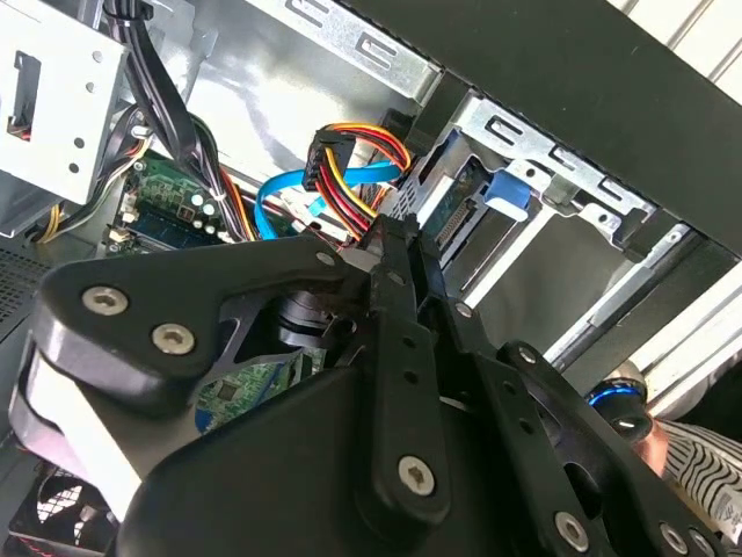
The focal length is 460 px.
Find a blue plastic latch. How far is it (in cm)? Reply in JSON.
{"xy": [508, 194], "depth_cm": 16.7}
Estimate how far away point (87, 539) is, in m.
0.315
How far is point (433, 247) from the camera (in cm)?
15.4
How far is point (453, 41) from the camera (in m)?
0.128
